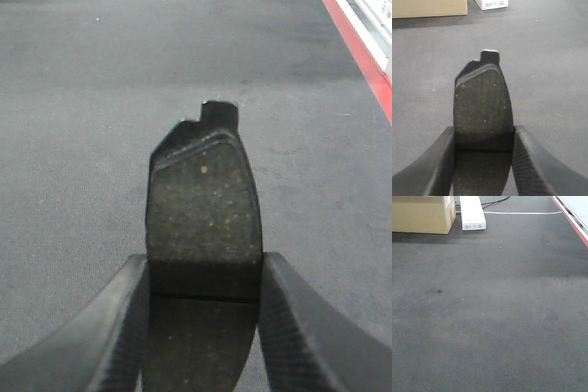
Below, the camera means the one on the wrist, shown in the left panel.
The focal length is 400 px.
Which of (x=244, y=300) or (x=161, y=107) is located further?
(x=161, y=107)

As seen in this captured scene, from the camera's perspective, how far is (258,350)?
1.048 feet

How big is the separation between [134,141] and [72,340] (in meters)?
0.449

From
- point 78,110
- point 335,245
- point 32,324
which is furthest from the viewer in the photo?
point 78,110

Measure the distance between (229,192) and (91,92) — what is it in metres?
0.536

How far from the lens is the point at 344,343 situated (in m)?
0.076

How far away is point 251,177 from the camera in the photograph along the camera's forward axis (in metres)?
0.119

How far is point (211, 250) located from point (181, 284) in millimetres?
14

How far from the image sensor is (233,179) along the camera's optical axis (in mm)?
118

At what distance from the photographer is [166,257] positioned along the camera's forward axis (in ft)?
0.394

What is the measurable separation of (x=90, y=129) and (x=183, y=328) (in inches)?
17.75

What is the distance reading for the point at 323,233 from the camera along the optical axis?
39.9 centimetres

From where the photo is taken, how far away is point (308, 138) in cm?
51.1

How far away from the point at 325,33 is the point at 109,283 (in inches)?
29.77

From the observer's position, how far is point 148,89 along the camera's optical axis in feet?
1.992

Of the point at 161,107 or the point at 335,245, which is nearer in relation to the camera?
the point at 335,245

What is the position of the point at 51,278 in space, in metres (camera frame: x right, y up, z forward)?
(-0.129, -0.074, 0.369)

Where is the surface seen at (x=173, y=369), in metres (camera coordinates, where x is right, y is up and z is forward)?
(-0.007, -0.053, 0.127)

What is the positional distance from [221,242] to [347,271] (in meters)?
0.285

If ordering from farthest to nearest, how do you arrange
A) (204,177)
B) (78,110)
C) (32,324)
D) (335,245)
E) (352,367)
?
(78,110), (335,245), (32,324), (204,177), (352,367)

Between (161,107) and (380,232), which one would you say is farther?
(161,107)

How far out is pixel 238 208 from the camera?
0.388 feet

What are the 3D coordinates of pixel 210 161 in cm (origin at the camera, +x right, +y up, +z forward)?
(0.4, 1.0, 11.8)
